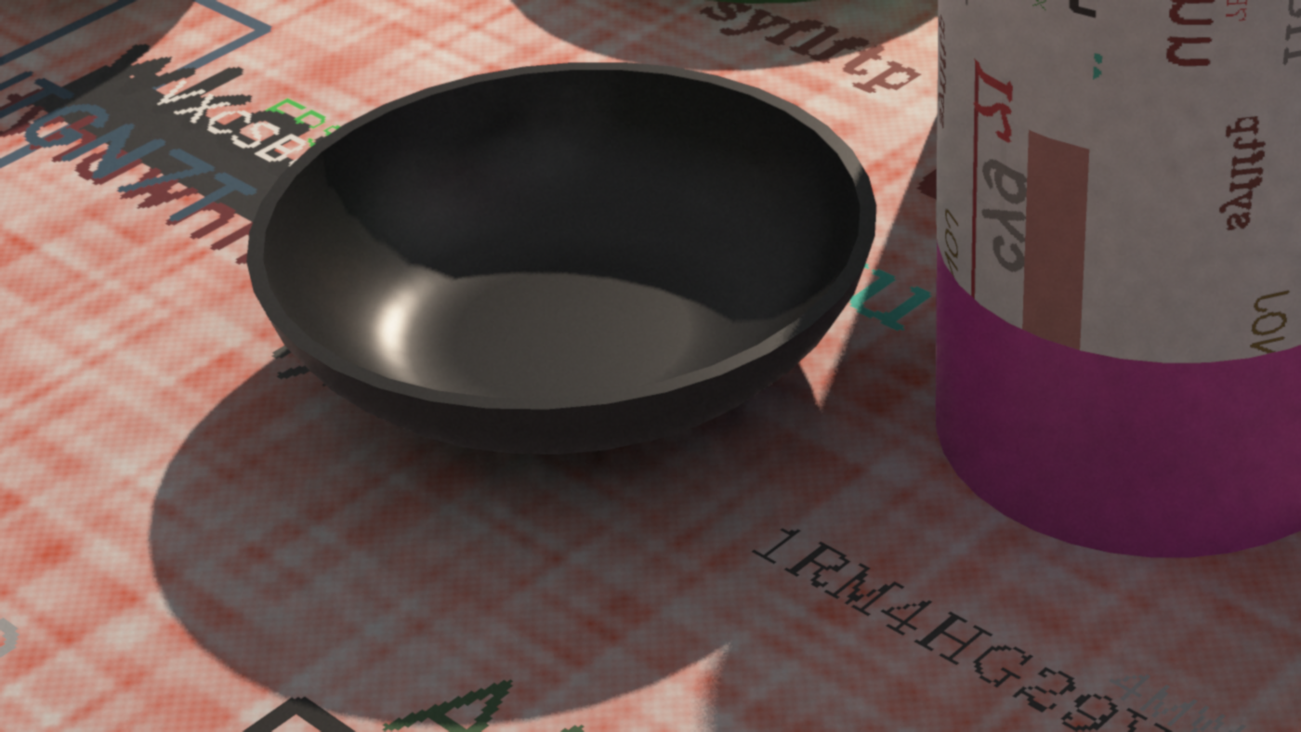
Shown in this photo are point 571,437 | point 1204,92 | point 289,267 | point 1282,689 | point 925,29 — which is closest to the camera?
point 1204,92

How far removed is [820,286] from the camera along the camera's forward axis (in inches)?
18.77

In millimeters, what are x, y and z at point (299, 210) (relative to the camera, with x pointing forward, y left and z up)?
(491, 66, 29)

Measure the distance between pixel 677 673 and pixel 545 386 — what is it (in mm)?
76

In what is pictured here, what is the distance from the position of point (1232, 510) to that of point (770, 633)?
78mm

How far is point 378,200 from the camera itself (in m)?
0.507

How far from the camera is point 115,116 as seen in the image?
22.46 inches

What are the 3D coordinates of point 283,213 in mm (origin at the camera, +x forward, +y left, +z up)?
(486, 68, 28)

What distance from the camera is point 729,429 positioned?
46.8cm

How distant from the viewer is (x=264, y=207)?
483 mm

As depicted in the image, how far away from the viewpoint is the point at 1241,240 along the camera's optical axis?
1.301ft

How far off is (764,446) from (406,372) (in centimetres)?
6.8

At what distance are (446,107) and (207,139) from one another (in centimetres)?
7.1

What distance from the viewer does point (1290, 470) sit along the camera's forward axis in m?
0.427

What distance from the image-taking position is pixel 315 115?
0.566 metres

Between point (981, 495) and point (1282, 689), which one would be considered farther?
point (981, 495)

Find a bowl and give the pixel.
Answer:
(563, 254)

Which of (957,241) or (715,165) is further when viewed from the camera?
(715,165)
